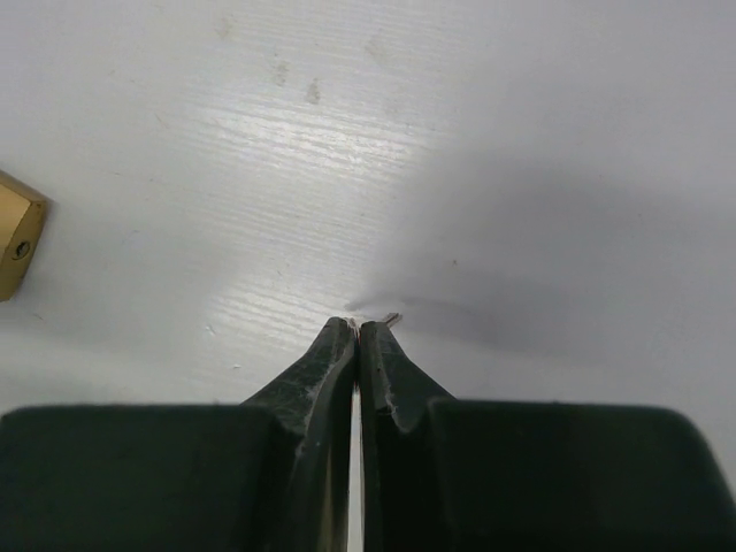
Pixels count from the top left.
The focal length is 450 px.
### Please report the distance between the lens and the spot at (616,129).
180 mm

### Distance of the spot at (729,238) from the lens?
183 mm

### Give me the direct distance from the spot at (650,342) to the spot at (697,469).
193 mm

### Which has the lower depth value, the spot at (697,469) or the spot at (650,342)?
The spot at (697,469)

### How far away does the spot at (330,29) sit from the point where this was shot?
185 mm

